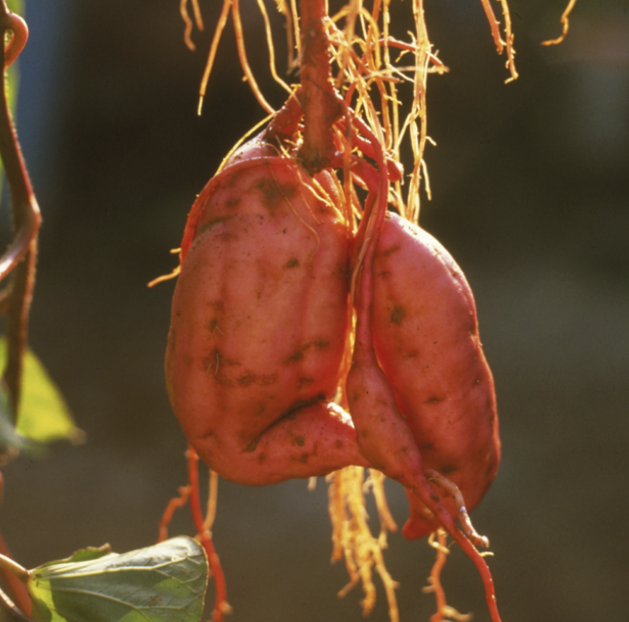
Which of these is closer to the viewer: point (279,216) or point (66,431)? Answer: Point (279,216).
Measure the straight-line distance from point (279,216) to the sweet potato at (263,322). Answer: Around 4.4 cm.
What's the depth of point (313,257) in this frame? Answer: Around 42.8 cm.
